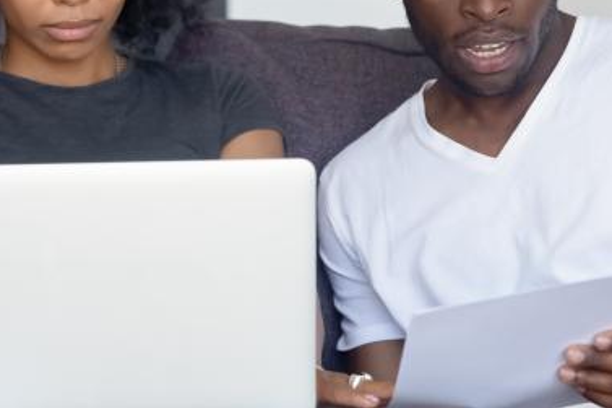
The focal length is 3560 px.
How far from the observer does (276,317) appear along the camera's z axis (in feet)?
9.49

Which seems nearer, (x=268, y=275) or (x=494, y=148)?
(x=268, y=275)

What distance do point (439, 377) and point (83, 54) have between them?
962mm

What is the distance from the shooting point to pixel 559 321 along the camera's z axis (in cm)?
293

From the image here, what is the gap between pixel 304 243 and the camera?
289 cm

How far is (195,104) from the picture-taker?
390cm

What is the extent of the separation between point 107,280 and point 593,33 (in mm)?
1061

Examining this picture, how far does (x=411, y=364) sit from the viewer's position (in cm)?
298

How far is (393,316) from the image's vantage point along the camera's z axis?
370 cm

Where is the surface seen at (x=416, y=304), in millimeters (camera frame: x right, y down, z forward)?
(114, 103, 3664)

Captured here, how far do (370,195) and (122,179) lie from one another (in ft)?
3.23

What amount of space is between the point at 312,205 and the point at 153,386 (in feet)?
0.64

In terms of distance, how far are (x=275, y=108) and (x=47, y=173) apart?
4.04ft

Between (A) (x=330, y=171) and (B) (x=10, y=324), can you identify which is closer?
(B) (x=10, y=324)

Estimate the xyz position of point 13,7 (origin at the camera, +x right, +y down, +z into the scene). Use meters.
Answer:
(-0.31, -0.21, 3.81)

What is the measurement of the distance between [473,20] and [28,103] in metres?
0.53

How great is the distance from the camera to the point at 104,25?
3.88 m

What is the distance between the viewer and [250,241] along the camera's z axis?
286cm

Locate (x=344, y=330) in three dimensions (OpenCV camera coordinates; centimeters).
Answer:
(4, 14, 384)

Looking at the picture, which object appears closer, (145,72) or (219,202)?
(219,202)

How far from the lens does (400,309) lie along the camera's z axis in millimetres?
3670
